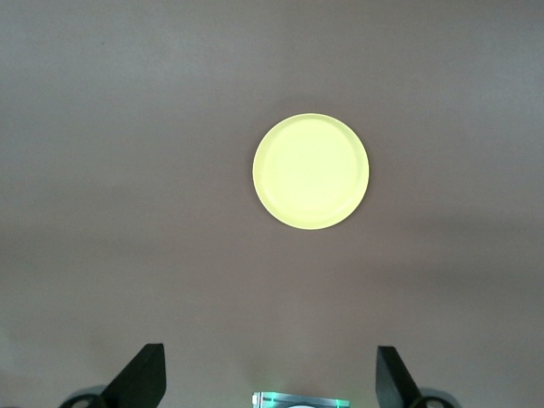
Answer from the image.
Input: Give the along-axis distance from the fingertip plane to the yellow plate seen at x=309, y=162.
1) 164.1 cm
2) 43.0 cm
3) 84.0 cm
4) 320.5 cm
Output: 2)
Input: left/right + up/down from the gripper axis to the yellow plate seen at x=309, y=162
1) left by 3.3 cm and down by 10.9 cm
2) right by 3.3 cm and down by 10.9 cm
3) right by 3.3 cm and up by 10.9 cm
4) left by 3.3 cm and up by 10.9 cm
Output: 3)
